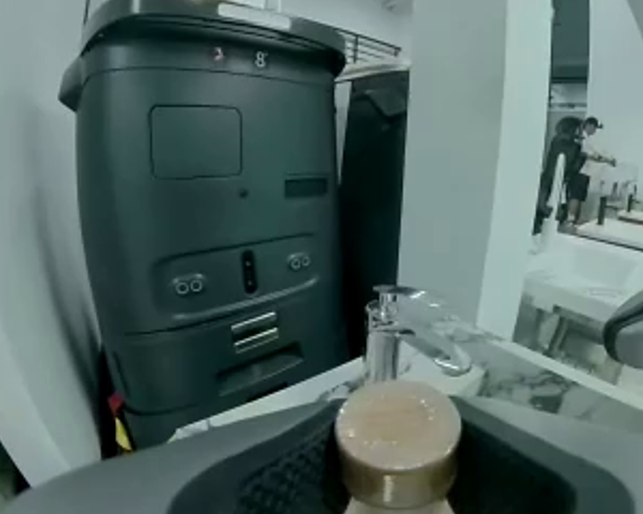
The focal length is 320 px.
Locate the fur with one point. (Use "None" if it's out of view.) None
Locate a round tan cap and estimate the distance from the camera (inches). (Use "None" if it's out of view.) (397, 442), 2.9 in
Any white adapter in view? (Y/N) N
